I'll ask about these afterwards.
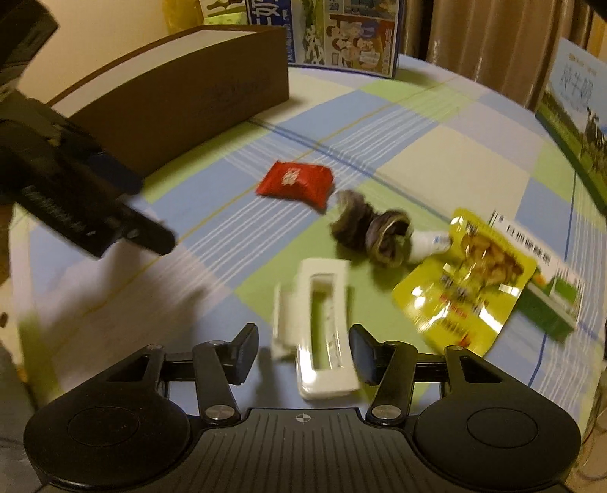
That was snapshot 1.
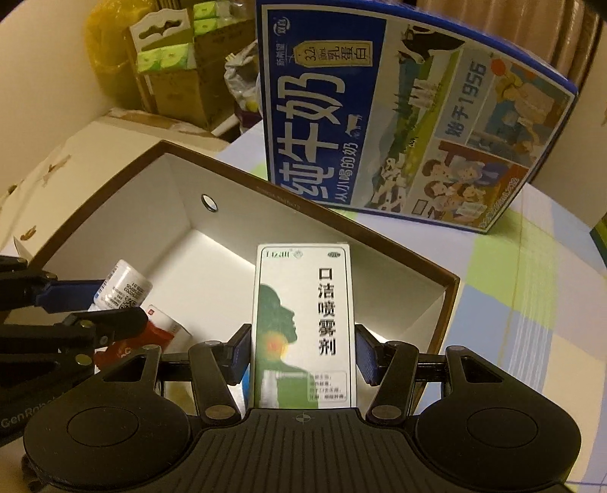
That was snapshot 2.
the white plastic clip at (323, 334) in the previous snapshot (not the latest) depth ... 14 cm
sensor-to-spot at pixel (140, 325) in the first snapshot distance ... 19 cm
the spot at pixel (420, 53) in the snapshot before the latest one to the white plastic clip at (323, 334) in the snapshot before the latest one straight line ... 164 cm
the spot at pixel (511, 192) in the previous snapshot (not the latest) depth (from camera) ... 25 cm
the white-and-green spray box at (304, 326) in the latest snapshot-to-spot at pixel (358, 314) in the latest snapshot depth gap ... 10 cm
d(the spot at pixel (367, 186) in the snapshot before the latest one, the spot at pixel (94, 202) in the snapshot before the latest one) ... 23 cm
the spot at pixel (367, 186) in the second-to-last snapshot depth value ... 26 cm
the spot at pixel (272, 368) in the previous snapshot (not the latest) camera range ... 17 cm
